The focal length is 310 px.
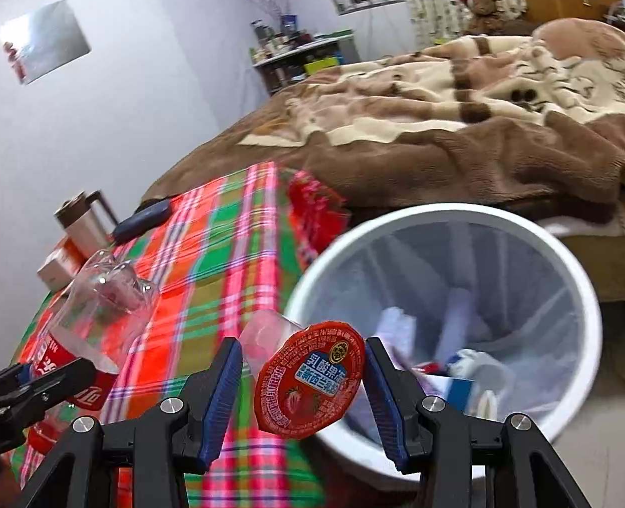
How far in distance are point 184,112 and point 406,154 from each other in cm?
151.7

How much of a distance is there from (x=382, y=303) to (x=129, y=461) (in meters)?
0.28

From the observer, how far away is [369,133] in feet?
2.15

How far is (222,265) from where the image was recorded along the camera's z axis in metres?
0.34

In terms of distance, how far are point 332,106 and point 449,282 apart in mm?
733

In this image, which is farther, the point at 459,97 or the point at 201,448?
the point at 459,97

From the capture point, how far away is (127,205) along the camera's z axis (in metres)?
1.25

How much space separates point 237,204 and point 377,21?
7.847 feet

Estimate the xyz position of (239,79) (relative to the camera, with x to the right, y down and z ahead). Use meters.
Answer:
(-0.512, -1.273, 1.935)

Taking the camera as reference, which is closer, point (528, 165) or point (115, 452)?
point (115, 452)

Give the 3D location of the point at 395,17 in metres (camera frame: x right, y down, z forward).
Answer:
(0.679, -1.866, 1.839)

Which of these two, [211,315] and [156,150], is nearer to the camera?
[211,315]

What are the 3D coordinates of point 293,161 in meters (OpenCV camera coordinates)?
(-0.037, -0.183, 0.591)

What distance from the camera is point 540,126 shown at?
1.484ft

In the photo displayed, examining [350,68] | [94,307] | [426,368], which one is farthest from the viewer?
[350,68]

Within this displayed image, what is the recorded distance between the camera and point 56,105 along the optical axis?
2.828ft

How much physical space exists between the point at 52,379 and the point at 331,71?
167.2 centimetres

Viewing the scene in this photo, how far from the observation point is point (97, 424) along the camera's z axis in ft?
0.19

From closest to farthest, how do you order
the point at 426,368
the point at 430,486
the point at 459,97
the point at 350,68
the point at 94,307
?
the point at 430,486 < the point at 94,307 < the point at 426,368 < the point at 459,97 < the point at 350,68

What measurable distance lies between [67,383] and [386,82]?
0.98 metres

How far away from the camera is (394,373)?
9.2cm

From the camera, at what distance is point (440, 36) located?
70.00 inches

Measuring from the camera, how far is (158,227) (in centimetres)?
51.0
